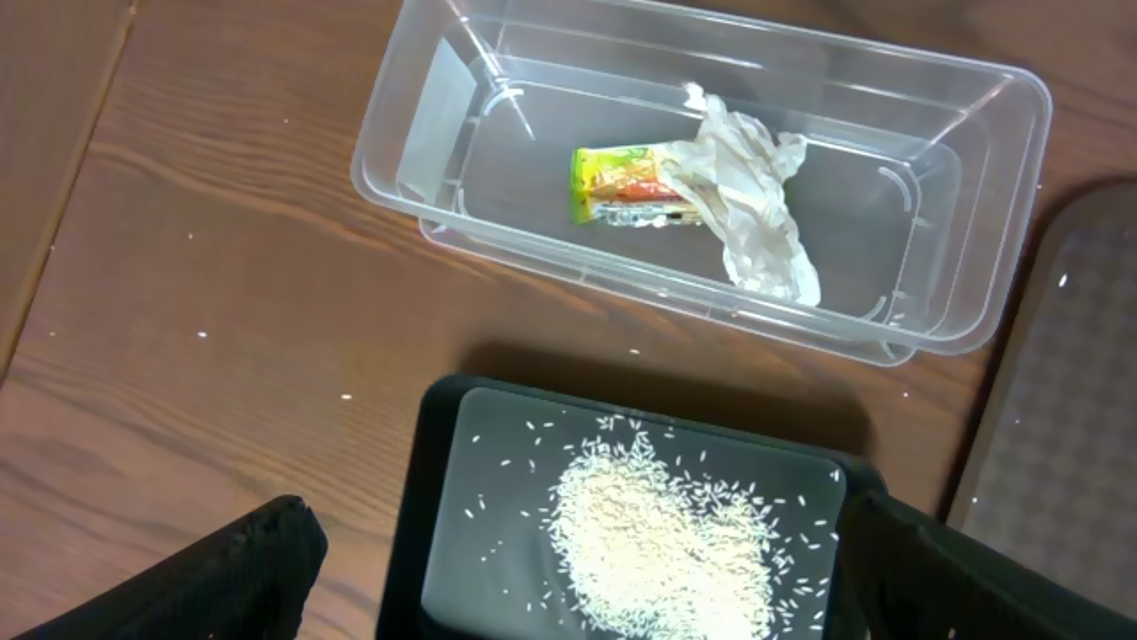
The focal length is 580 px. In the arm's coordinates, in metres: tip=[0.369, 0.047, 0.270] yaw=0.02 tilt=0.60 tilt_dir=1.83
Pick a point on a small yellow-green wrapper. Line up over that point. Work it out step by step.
Small yellow-green wrapper: at (620, 187)
Spot straight below the gripper: (638, 428)
Error right in the image ≈ -0.009 m
Error up in the image ≈ 0.148 m
Image right, in the arm's axes = (cos(yaw), sin(yaw)) = (cos(0.02), sin(0.02)) = (1.000, 0.020)
Image up, in the arm's axes = (-sin(yaw), cos(yaw)) = (-0.020, 1.000)
Move = error right × image right + error up × image up = -0.009 × (1.000, 0.020) + 0.148 × (-0.020, 1.000) = (-0.012, 0.148) m
New position = tip + move = (0.369, 0.047) + (-0.012, 0.148) = (0.357, 0.195) m
Distance to move = √((-0.012)² + 0.148²) = 0.148 m
Lined up to begin with (within 0.02 m)? 0.148 ≥ 0.02, so no
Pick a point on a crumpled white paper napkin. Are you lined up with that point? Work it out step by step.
Crumpled white paper napkin: at (755, 203)
Spot straight below the gripper: (638, 428)
Error right in the image ≈ 0.067 m
Error up in the image ≈ 0.126 m
Image right, in the arm's axes = (cos(yaw), sin(yaw)) = (cos(0.02), sin(0.02)) = (1.000, 0.020)
Image up, in the arm's axes = (-sin(yaw), cos(yaw)) = (-0.020, 1.000)
Move = error right × image right + error up × image up = 0.067 × (1.000, 0.020) + 0.126 × (-0.020, 1.000) = (0.064, 0.127) m
New position = tip + move = (0.369, 0.047) + (0.064, 0.127) = (0.433, 0.174) m
Distance to move = √(0.064² + 0.127²) = 0.142 m
Lined up (within 0.02 m)? 0.142 ≥ 0.02, so no
